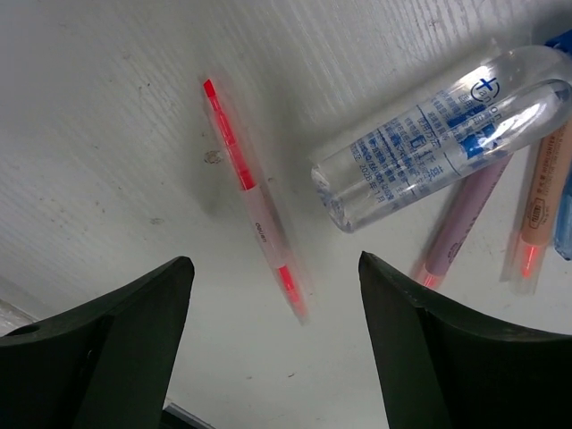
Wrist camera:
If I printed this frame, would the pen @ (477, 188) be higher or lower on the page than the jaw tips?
Higher.
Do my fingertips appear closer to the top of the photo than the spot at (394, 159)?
No.
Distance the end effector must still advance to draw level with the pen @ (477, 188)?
About 2.7 centimetres.
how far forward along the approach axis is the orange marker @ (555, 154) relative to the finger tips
About 3.1 centimetres.
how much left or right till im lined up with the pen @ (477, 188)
Right: 8.9 centimetres.
